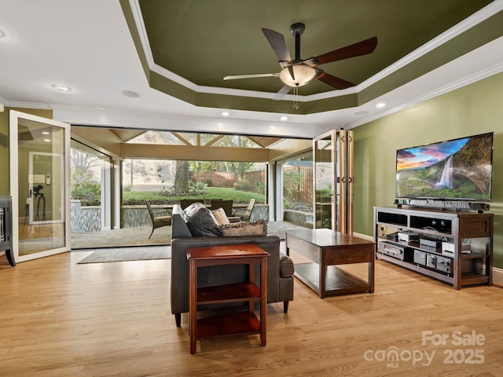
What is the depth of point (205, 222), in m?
2.242
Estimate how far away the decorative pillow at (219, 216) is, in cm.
353.1
